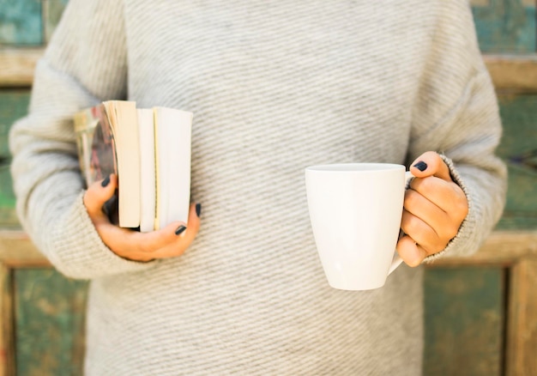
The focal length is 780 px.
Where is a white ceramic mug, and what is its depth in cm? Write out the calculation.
Position in the image: (356, 221)
Edge pixels: (354, 163), (359, 289)
Size in the image = √((359 − 354)² + (289 − 163)²) = 126 px
Physical size ≈ 10.6 cm
Distance = focal length × physical size ÷ size in the image = 780 × 10.6 ÷ 126 = 65.6 cm
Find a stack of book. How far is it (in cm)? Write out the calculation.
Position in the image: (138, 160)
Edge pixels: (104, 102), (174, 221)
Size in the image = √((174 − 104)² + (221 − 102)²) = 138 px
Physical size ≈ 13.0 cm
Distance = focal length × physical size ÷ size in the image = 780 × 13.0 ÷ 138 = 73.5 cm
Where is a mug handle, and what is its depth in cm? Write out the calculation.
Position in the image: (395, 254)
Edge pixels: (389, 275), (409, 171)
Size in the image = √((409 − 389)² + (275 − 171)²) = 106 px
Physical size ≈ 9.6 cm
Distance = focal length × physical size ÷ size in the image = 780 × 9.6 ÷ 106 = 70.6 cm
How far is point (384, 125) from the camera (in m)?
0.86
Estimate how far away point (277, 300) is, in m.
0.80
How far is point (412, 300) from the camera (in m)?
0.94
